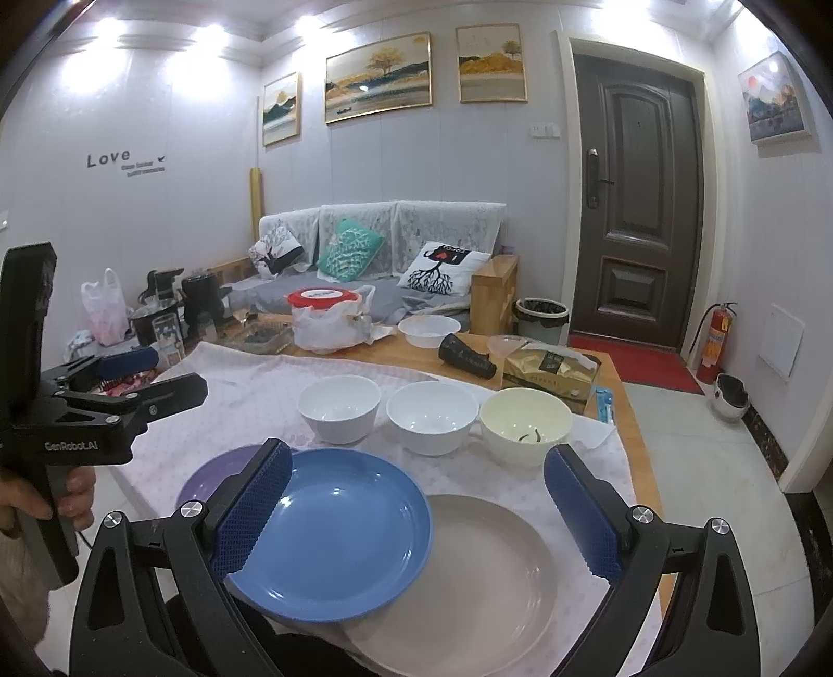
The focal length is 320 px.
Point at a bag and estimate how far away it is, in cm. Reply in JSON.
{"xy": [327, 315], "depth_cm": 63.4}
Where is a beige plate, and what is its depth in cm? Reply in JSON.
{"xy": [468, 583], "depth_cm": 23.4}
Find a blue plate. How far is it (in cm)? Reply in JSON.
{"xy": [333, 536], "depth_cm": 26.2}
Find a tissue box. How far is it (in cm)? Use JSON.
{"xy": [551, 373], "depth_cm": 47.8}
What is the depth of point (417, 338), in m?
0.701
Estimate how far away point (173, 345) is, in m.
0.562
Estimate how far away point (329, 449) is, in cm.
33.1
